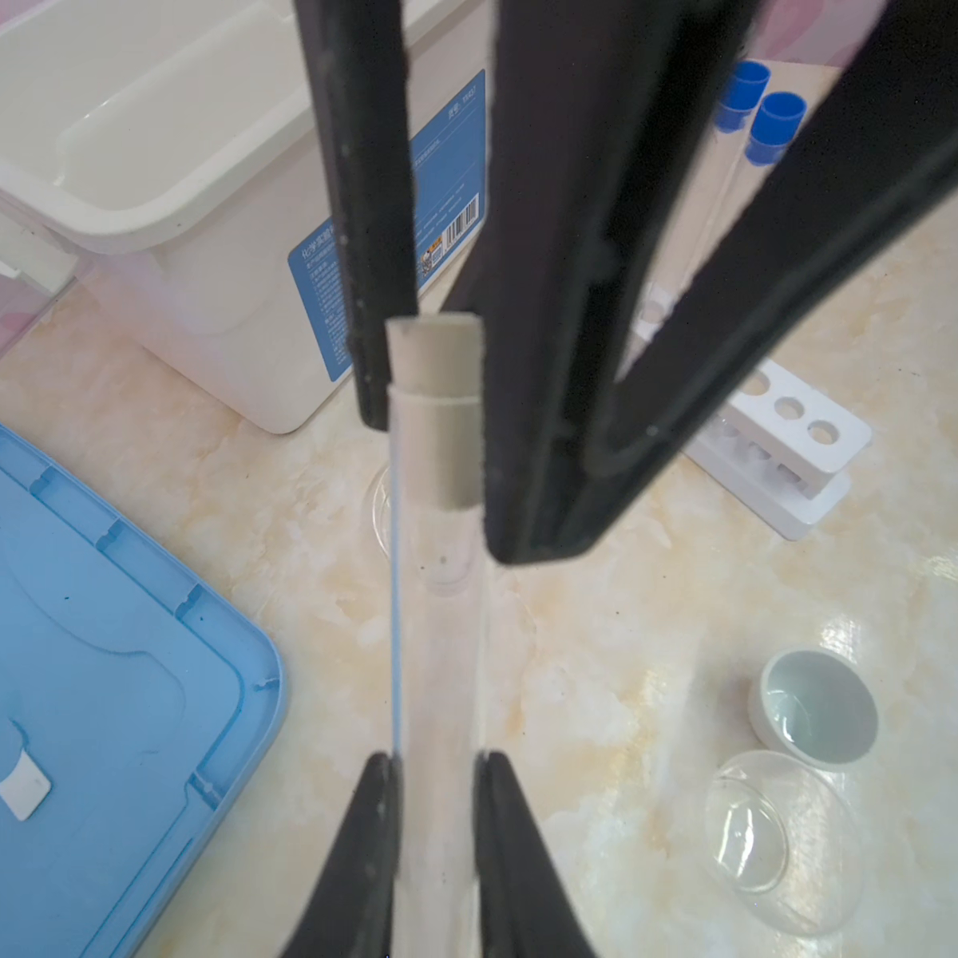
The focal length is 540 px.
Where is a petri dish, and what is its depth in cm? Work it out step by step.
Pixel: (781, 826)
Opposite edges: (735, 892), (837, 792)
Apparent size = sqrt((837 - 735)^2 + (892 - 792)^2) = 143 px
Physical size ≈ 6.1 cm
Depth = focal length * physical size / apparent size = 540 * 6.1 / 143 = 23.0 cm
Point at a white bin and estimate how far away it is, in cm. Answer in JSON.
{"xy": [121, 124], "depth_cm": 36.6}
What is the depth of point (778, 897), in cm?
22.0
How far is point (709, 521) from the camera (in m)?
0.299
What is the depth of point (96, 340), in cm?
43.1
